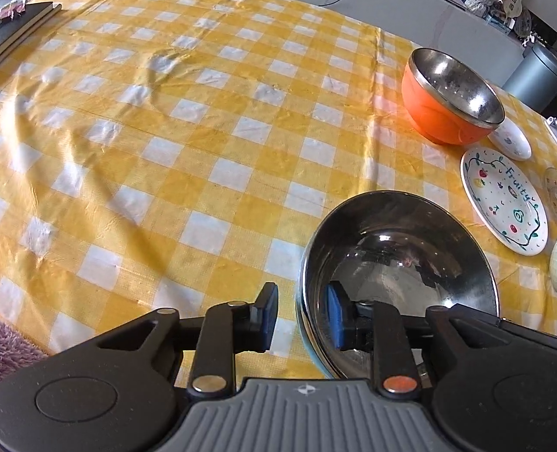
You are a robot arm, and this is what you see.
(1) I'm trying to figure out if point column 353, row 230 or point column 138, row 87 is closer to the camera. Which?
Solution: point column 353, row 230
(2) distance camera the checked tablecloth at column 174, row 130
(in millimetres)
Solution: about 273 mm
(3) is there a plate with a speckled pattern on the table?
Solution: Yes, there's a white plate with small coloured marks on the right.
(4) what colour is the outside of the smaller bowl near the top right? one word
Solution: Orange
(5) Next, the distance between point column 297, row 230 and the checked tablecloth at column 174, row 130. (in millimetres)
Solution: about 143 mm
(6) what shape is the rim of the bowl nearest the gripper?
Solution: The rim is round.
